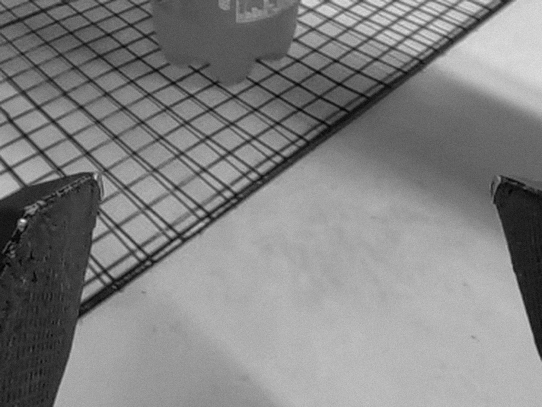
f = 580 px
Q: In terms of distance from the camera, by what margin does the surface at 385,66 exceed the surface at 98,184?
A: 15 cm, approximately.
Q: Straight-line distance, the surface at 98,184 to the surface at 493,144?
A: That's roughly 17 cm.
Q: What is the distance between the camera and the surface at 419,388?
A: Estimated at 16 cm.
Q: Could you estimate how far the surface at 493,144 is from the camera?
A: 22 cm from the camera.
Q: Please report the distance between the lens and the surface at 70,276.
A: Maybe 9 cm.
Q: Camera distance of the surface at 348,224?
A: Roughly 20 cm from the viewpoint.
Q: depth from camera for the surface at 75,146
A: 21 cm.
